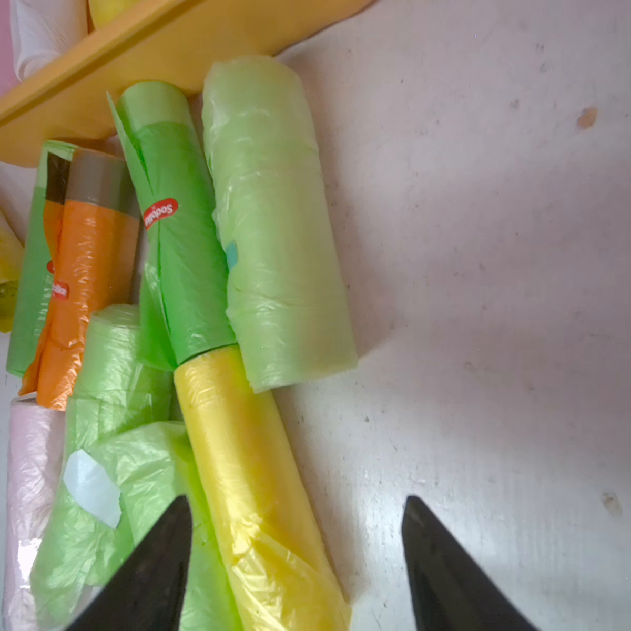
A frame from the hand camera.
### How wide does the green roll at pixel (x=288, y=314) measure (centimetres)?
Just about 5.0 cm.

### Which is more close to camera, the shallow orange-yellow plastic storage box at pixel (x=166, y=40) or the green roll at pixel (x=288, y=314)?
It looks like the green roll is nearer.

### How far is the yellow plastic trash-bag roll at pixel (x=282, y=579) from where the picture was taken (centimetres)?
I'd estimate 14.8 cm.

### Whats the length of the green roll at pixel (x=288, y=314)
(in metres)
Estimated 0.134 m.

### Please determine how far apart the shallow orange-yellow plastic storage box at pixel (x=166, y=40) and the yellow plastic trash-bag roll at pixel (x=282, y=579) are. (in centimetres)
approx 23.3 cm

